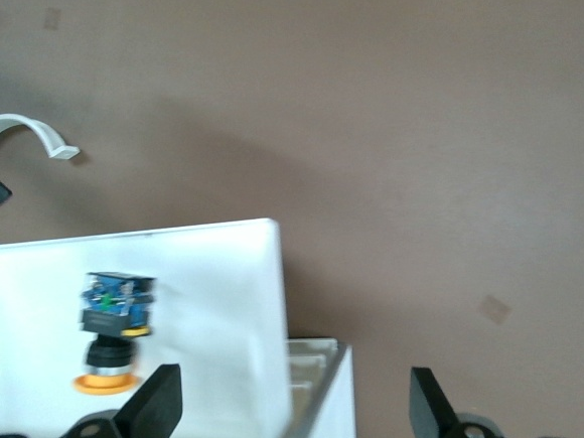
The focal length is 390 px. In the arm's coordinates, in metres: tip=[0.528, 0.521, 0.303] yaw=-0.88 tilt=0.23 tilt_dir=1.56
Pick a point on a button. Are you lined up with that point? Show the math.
Button: at (116, 327)
Where the gripper would land: (359, 290)
Error right in the picture ≈ -0.140 m
Error up in the picture ≈ 0.003 m
Picture right, in the arm's axes = (cos(yaw), sin(yaw)) = (cos(-0.88), sin(-0.88)) = (0.637, -0.771)
Picture up, in the arm's axes = (-sin(yaw), cos(yaw)) = (0.771, 0.637)
Move = error right × picture right + error up × picture up = -0.140 × (0.637, -0.771) + 0.003 × (0.771, 0.637) = (-0.087, 0.110) m
New position = tip + move = (0.528, 0.521) + (-0.087, 0.110) = (0.441, 0.631) m
Length of the move = √((-0.087)² + 0.110²) = 0.140 m
Lined up (within 0.02 m)? 0.140 ≥ 0.02, so no
